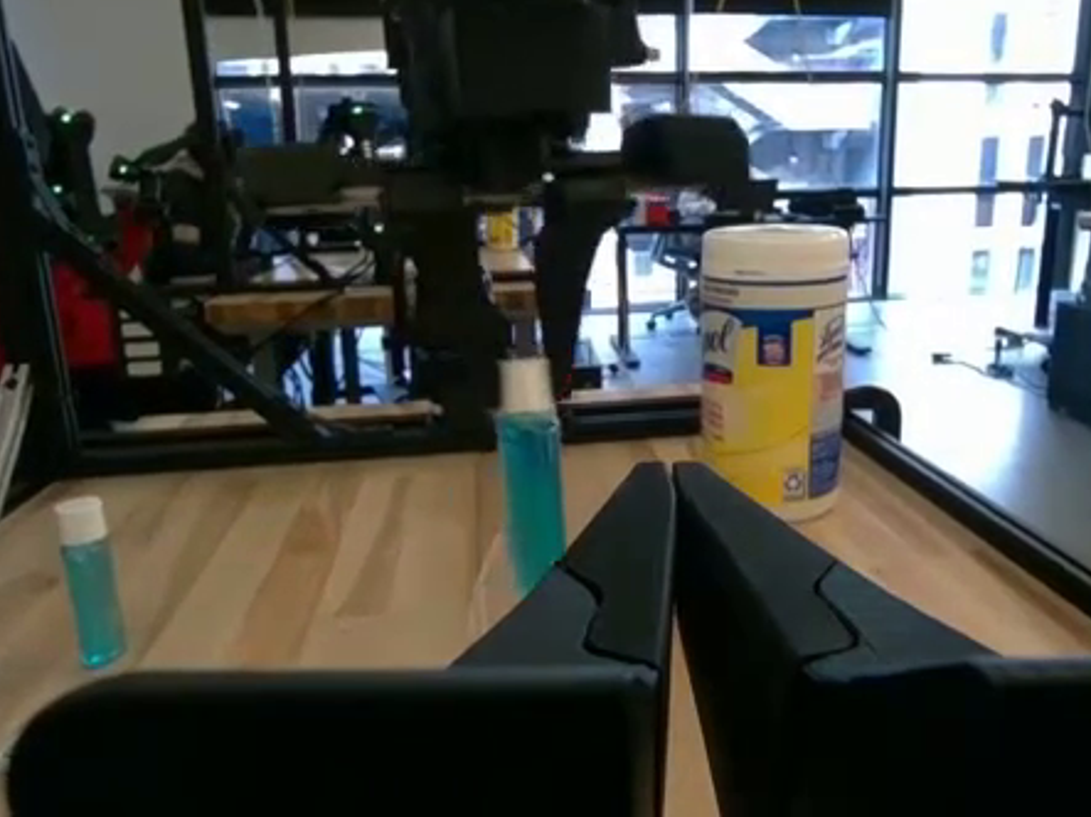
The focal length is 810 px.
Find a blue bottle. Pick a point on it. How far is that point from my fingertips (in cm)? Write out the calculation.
Where the fingertips would meet: pixel (684, 502), depth ≈ 10.9 cm
Blue bottle: pixel (82, 520), depth ≈ 42.3 cm
Ahead = object depth - fingertip depth = 42.3 - 10.9 = 31.4 cm
Right of the fingertips ≈ -28.9 cm
Down from the fingertips ≈ 6.4 cm
Straight-line distance = √(ahead² + right² + down²) = √(31.4² + (-28.9)² + 6.4²) = 43.2 cm
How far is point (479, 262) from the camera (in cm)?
27.7
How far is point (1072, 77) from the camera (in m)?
4.800
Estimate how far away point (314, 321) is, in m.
1.677
